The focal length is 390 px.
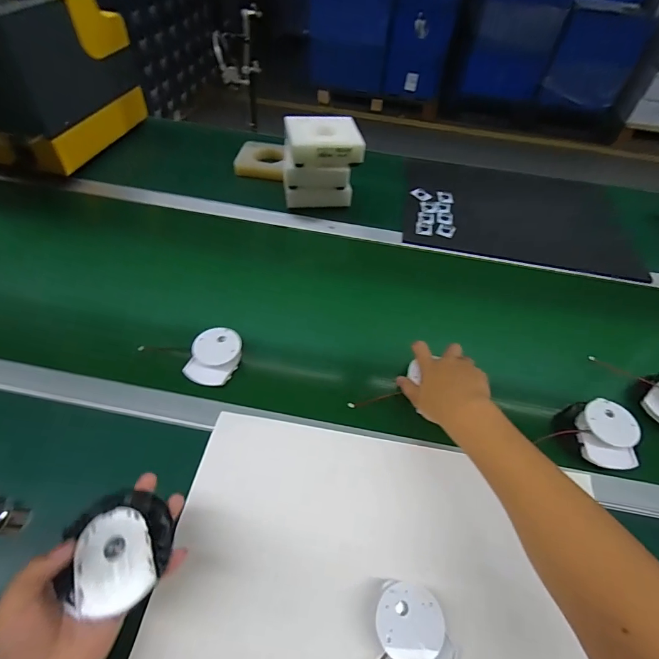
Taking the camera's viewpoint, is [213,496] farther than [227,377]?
No

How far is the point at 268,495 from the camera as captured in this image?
485 mm

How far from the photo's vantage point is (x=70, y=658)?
0.31 m

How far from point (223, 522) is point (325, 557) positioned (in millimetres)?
125

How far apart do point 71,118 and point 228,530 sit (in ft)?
2.78

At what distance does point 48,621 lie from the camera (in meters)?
0.31

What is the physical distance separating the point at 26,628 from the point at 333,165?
748 mm

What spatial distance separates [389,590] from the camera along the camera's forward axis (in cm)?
38.1

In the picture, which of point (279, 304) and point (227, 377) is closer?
point (227, 377)

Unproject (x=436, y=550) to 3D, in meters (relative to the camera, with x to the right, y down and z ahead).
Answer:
(0.124, 0.254, 0.451)

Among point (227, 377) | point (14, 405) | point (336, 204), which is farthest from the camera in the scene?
point (336, 204)

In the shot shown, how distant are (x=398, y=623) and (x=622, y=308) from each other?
2.687 feet

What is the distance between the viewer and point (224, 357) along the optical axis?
1.803 feet

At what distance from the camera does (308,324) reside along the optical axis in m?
1.01

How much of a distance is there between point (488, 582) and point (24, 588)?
41.7 cm

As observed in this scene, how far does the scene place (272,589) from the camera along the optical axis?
43.5 centimetres

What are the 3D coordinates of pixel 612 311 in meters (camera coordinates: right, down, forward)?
(0.627, -0.041, 0.858)

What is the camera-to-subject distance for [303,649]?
407 mm

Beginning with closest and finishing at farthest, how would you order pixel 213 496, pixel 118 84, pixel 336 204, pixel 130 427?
1. pixel 213 496
2. pixel 130 427
3. pixel 336 204
4. pixel 118 84

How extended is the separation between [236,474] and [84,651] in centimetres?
20.2

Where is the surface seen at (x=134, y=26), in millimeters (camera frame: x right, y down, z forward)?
(-957, -1491, 1923)

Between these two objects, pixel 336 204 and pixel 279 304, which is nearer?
pixel 336 204

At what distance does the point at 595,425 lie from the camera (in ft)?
1.60
